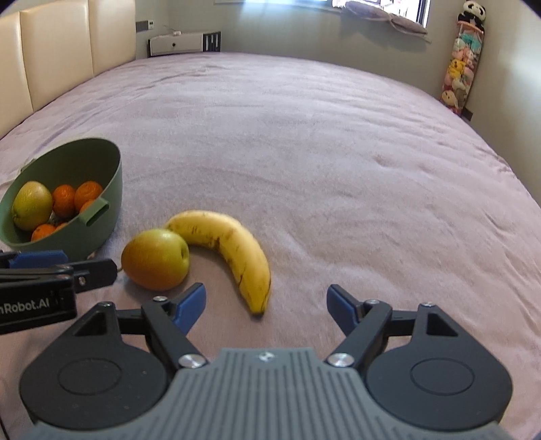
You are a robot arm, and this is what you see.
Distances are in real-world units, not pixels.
[request] Say how far the spot at pixel <320, 63> is from the spot at pixel <92, 103>. Roughly is fine.
[reply] About 1.13 m, straight-line.
[request] What is the distance between the spot at pixel <88, 247> and the spot at pixel <126, 116>, measured point to point? Roughly is fine.
[reply] I get 0.47 m.
[request] Less than 0.4 m from the camera: is that where the spot at pixel <273, 287> is?
[reply] Yes
[request] Depth-wise, which is further back, the spot at pixel <431, 167> or the spot at pixel <88, 247>?
[reply] Probably the spot at pixel <431, 167>.
[request] How far away from the viewer does the spot at pixel <320, 63> sit? Roughly is fine.
[reply] 1.15 m or so.
[request] From the camera, how far is the spot at pixel <92, 103>? Roughly is fine.
[reply] 0.64 m or so.
[request] I need to know if the spot at pixel <126, 116> is closer than 0.2 m to the camera.
[reply] No
